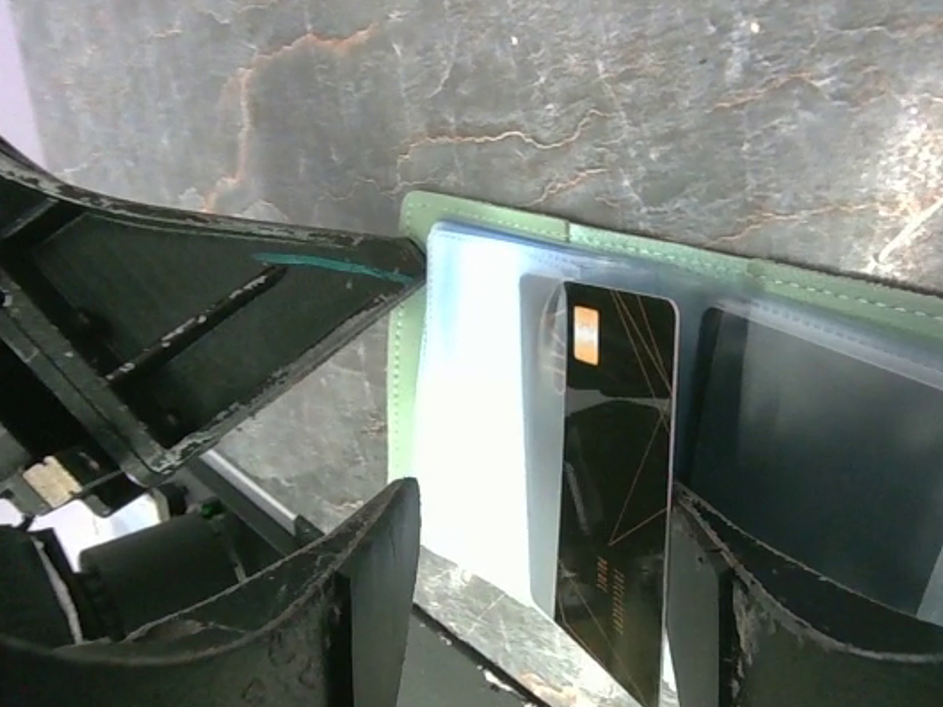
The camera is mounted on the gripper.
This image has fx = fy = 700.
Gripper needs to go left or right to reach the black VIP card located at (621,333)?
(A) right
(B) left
(A) right

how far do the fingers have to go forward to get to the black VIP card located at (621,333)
1.5 cm.

